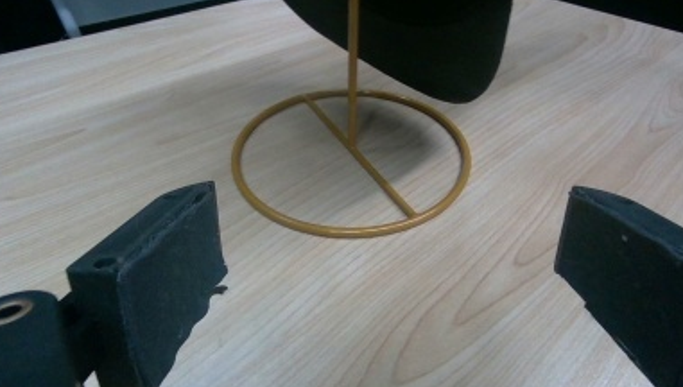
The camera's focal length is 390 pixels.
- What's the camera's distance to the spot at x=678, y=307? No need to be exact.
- approx. 6 cm
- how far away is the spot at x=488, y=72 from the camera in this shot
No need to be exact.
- approx. 20 cm
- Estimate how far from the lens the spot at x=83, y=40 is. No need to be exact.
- approx. 42 cm
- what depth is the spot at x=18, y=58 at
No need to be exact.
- approx. 39 cm
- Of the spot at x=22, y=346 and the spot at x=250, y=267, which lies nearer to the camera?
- the spot at x=22, y=346
